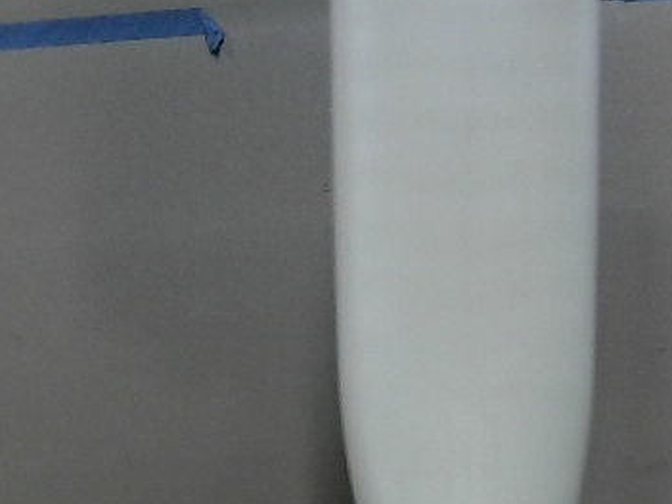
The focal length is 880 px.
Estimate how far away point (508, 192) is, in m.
0.123
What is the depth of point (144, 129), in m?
0.330
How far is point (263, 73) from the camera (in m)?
0.326
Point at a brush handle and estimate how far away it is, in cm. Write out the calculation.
Location: (466, 2)
Edges: (339, 343), (592, 343)
Span in pixels = 592 − 339 = 253 px
Physical span ≈ 3.7 cm
Depth = focal length × physical span ÷ span in pixels = 880 × 3.7 ÷ 253 = 12.9 cm
